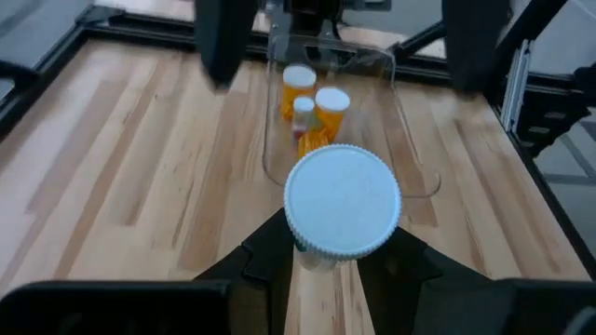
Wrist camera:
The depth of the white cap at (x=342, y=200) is 71 mm.
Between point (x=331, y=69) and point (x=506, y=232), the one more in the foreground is point (x=506, y=232).
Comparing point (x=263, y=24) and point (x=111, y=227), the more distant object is point (x=263, y=24).
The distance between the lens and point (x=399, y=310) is 69 mm.
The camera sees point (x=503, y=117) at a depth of 537 mm.
